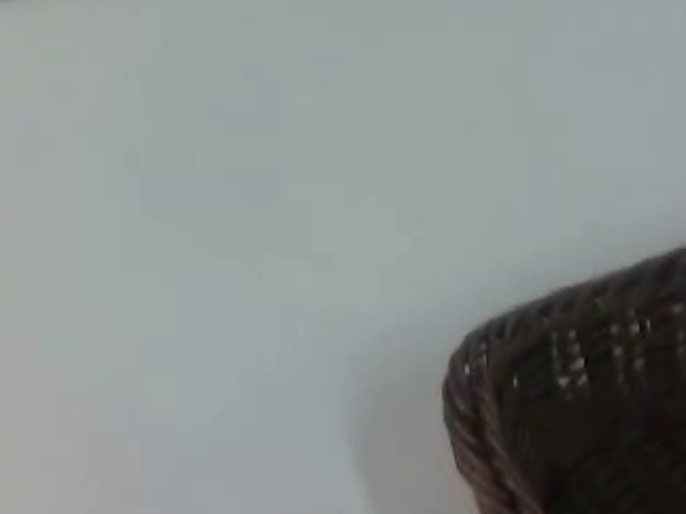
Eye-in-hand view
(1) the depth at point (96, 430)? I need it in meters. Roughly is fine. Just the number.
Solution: 0.47
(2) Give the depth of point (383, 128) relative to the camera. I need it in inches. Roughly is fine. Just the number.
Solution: 22
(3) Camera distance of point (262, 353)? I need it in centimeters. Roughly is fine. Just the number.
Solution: 49
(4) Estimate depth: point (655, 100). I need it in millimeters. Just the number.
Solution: 558
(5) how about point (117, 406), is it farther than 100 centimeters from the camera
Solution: no
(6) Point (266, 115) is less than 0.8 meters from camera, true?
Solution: yes
